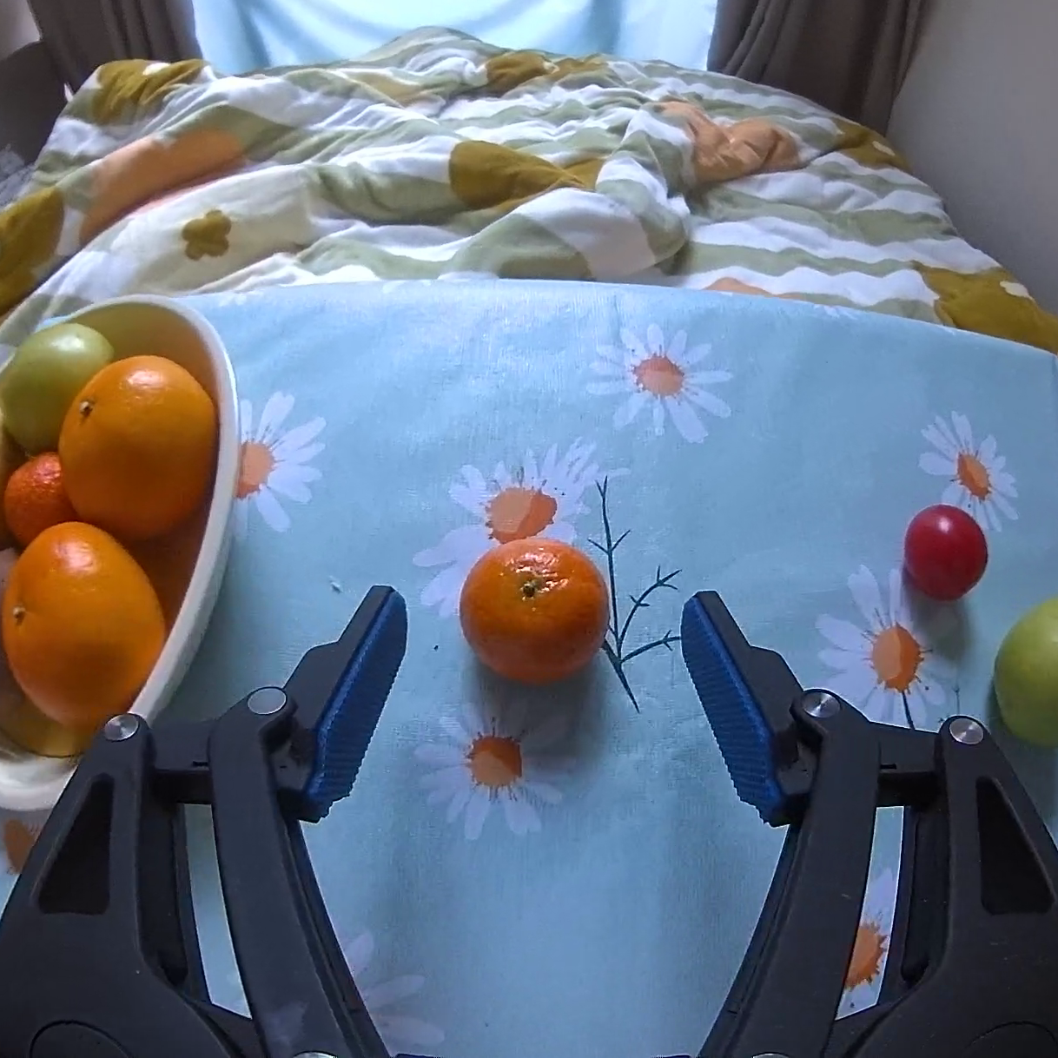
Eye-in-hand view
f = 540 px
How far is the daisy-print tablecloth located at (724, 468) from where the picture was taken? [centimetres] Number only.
17.4
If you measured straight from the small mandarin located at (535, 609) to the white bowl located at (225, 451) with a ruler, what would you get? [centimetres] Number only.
9.4
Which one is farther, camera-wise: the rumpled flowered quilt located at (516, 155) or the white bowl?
rumpled flowered quilt
